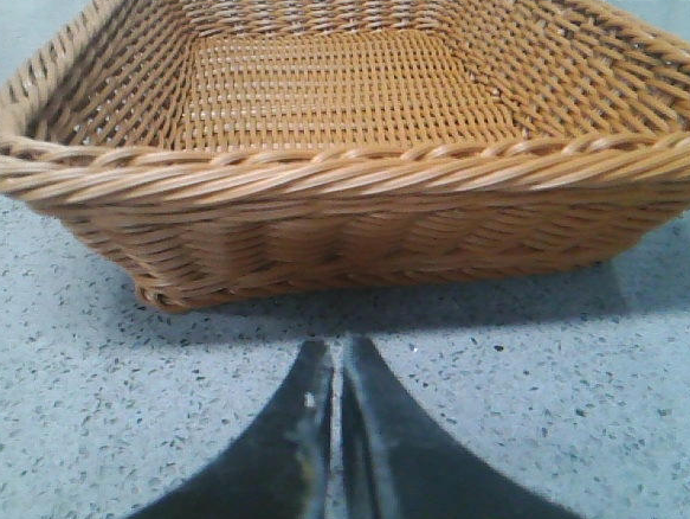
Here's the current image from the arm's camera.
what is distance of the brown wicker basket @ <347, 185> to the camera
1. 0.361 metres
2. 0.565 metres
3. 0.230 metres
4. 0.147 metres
4. 0.147 metres
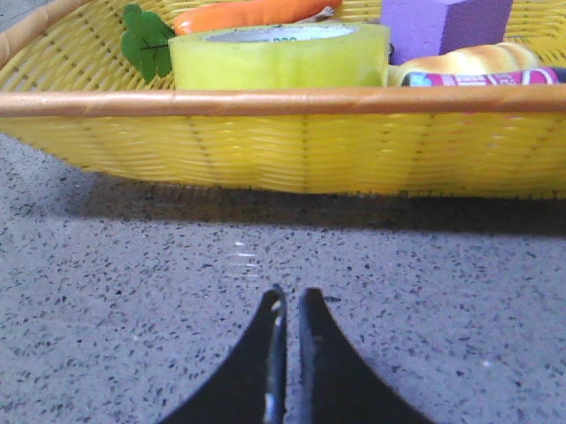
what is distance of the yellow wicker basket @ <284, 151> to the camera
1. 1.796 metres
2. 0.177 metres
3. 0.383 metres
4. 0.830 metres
2. 0.177 metres
